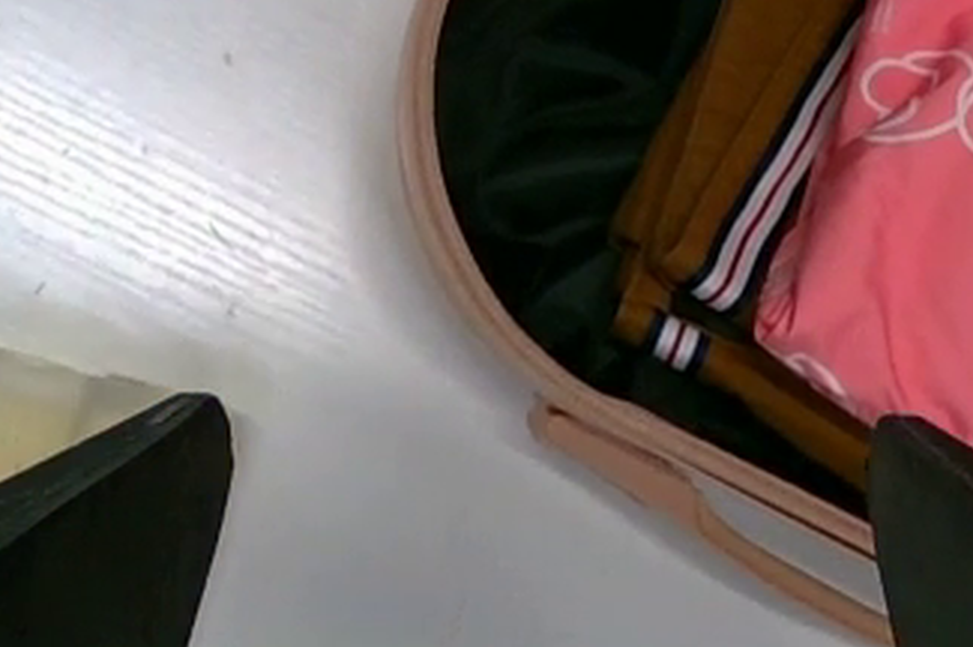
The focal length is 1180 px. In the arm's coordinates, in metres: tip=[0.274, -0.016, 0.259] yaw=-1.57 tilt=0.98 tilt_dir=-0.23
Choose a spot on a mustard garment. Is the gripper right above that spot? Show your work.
Mustard garment: at (755, 79)
Where the gripper would land: (336, 395)
Error right in the picture ≈ 0.121 m
Error up in the picture ≈ 0.100 m
Picture right, in the arm's axes = (cos(yaw), sin(yaw)) = (cos(-1.57), sin(-1.57)) = (0.001, -1.000)
Picture up, in the arm's axes = (-sin(yaw), cos(yaw)) = (1.000, 0.001)
Move = error right * picture right + error up * picture up = 0.121 * (0.001, -1.000) + 0.100 * (1.000, 0.001) = (0.100, -0.121) m
Goal = tip + move = (0.274, -0.016) + (0.100, -0.121) = (0.374, -0.137) m
Length of the move = sqrt(0.100^2 + (-0.121)^2) = 0.157 m
Lined up (within 0.02 m)? 0.157 >= 0.02, so no
